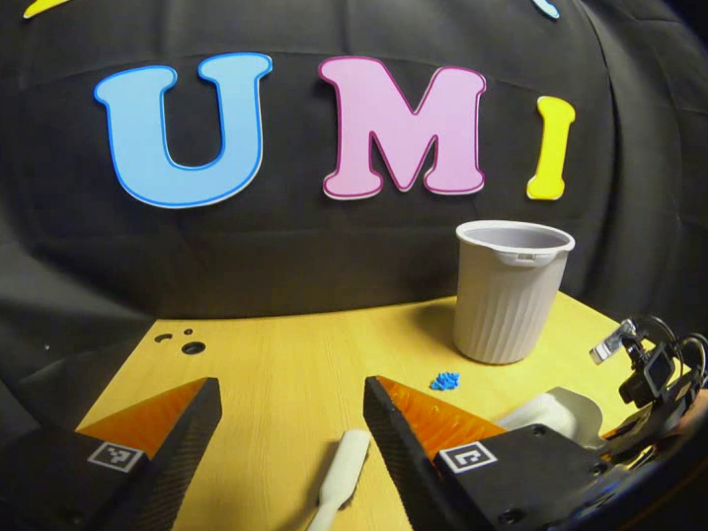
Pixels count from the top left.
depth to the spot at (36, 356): 401 millimetres.
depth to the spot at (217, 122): 420 millimetres.
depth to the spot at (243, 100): 413 millimetres.
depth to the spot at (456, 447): 82 millimetres.
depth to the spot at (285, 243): 558 millimetres.
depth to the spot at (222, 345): 566 millimetres.
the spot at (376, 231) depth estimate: 591 millimetres.
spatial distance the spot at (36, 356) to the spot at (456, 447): 805 millimetres.
